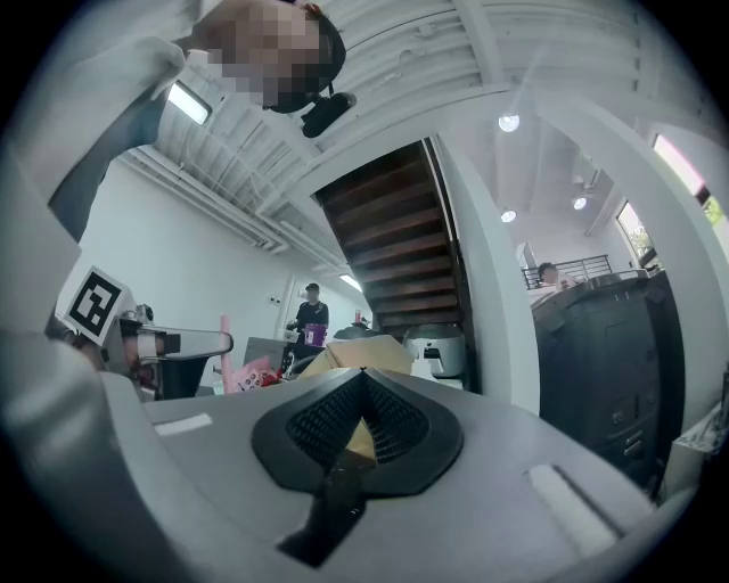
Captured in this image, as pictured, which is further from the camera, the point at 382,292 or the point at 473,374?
the point at 382,292

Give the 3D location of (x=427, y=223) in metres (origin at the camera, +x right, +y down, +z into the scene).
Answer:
(0.614, -0.612, 1.572)

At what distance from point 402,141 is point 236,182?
1933mm

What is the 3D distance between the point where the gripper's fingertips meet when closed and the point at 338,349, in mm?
397

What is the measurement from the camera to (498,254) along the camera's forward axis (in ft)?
1.786

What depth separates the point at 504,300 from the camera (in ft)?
1.603

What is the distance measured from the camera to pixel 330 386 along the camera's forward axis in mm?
81

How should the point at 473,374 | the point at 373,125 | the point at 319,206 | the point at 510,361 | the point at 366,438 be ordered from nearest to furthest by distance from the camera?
the point at 366,438 → the point at 510,361 → the point at 373,125 → the point at 473,374 → the point at 319,206

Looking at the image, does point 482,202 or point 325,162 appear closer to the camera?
point 482,202

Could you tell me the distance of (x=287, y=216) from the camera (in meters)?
2.061

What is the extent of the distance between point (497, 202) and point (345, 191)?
14.436 feet

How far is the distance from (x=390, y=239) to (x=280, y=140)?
1502mm

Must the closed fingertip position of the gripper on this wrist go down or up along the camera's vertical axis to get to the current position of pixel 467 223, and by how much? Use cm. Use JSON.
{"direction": "up", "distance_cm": 45.4}

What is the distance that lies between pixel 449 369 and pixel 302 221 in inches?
90.31

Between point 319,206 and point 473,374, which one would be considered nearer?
point 473,374

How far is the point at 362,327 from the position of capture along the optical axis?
1613 millimetres

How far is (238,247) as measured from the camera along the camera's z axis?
2.109m

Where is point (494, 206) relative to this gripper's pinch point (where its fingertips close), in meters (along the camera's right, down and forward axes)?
(0.571, -0.399, 0.497)

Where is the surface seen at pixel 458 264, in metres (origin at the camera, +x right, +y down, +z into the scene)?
(0.999, -0.230, 1.699)

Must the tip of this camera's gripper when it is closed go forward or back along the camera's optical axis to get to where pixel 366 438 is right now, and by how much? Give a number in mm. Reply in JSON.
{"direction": "forward", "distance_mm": 236}

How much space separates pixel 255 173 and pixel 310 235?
1078mm

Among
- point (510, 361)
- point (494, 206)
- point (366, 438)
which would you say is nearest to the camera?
point (366, 438)

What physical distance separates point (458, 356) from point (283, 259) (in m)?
2.714

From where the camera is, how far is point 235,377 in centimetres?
52.8

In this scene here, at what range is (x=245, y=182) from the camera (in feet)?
5.367

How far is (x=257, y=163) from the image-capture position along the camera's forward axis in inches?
56.16

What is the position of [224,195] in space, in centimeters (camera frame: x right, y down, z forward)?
(-185.2, -120.7, 174.8)
